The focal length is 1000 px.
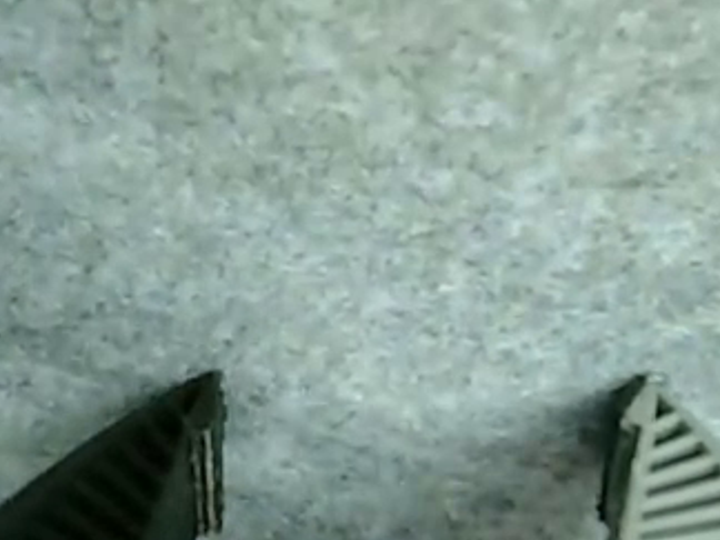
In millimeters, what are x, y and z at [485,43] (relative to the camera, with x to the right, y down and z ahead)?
(14, -25, 114)

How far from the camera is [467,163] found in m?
0.119

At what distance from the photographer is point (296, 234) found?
0.121 m

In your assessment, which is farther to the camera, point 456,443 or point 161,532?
point 456,443

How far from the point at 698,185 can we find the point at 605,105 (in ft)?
0.050

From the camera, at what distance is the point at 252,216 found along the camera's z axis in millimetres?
120

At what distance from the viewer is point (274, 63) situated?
0.371ft

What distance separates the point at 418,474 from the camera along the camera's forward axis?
0.136 meters

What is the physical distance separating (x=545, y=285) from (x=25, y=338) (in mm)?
65

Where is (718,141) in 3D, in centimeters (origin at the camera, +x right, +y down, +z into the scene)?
(4.1, -1.5, 12.0)

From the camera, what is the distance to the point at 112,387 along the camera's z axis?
0.420 feet

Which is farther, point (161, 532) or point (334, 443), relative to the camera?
point (334, 443)

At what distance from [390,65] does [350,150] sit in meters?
0.011

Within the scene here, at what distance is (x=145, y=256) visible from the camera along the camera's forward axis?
4.77 inches

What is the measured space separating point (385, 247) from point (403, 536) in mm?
43

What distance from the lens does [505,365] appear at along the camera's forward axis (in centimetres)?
13.0

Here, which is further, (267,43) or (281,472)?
(281,472)

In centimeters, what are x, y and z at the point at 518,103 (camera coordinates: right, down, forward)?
(1.8, -1.9, 11.7)

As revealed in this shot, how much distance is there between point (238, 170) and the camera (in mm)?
118

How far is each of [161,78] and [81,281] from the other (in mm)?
28
